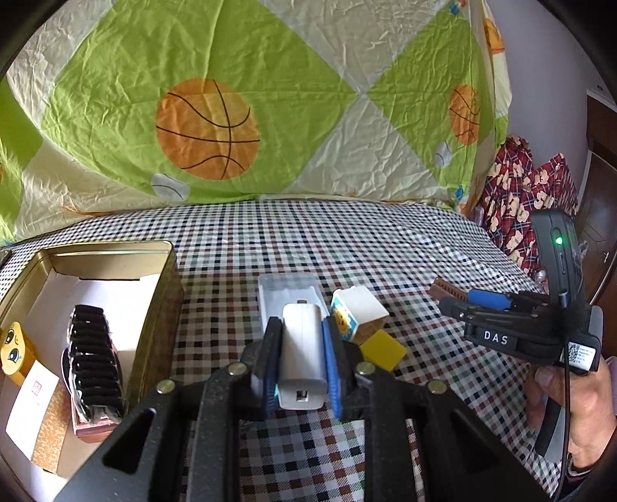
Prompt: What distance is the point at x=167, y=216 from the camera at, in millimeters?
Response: 317 mm

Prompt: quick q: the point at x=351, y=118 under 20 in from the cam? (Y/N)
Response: Y

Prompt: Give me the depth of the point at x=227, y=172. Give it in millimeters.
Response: 328 mm

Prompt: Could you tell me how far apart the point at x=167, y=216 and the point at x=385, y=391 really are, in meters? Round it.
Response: 0.36 m

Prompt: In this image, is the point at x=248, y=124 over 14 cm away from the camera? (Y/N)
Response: Y

